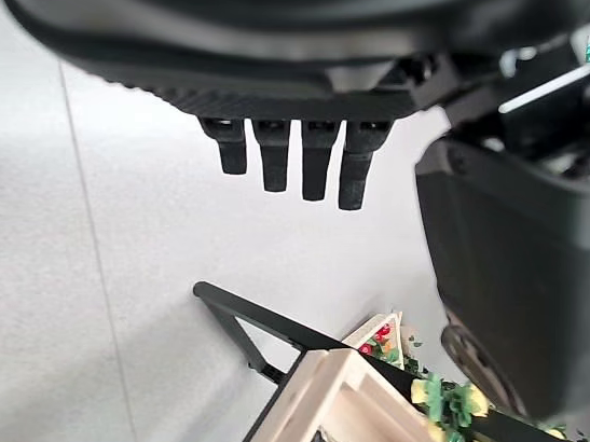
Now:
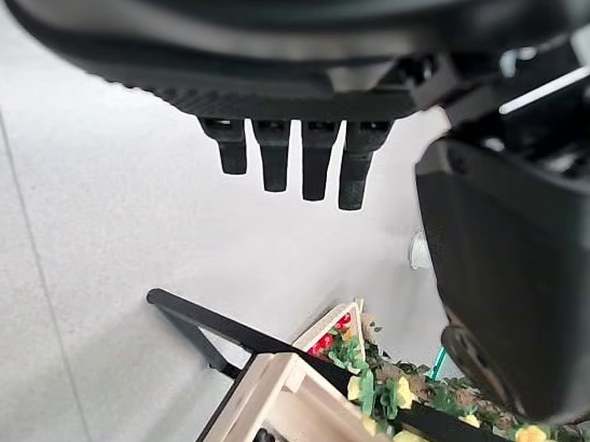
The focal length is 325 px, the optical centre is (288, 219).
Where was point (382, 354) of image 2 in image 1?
[422, 370]
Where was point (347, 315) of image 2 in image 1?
[386, 326]
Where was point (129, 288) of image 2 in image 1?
[177, 279]
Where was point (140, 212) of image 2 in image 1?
[191, 204]
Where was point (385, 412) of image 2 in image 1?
[456, 419]
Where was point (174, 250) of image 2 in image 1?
[220, 244]
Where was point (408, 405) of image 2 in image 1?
[483, 413]
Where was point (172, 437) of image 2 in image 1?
[210, 434]
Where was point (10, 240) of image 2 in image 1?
[72, 224]
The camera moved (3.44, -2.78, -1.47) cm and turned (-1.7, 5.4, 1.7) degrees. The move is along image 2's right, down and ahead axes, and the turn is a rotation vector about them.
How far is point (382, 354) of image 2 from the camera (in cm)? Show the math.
Same point in image 1: (422, 370)
Lens distortion: small
With the camera's turn undone = (422, 370) rotated by (1.7, -5.4, -1.7) degrees = (390, 350)
Parallax in x = 390 - 382 = 8 px, too small to triangulate
Depth ≈ 119.6 cm
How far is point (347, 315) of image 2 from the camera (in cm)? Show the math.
Same point in image 1: (386, 326)
Lens distortion: small
With the camera's turn undone = (386, 326) rotated by (1.7, -5.4, -1.7) degrees = (356, 311)
Parallax in x = 356 - 347 = 9 px, too small to triangulate
Depth ≈ 112.8 cm
